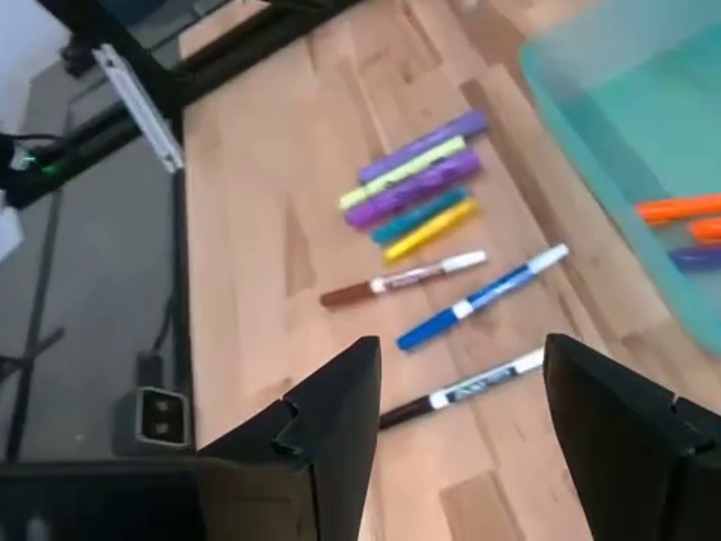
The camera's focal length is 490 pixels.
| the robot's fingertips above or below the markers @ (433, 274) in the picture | below |
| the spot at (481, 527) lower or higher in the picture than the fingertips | lower |
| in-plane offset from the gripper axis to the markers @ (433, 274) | 0.3 cm to the left, then 7.5 cm down |
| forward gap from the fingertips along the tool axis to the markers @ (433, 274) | 24.6 cm |
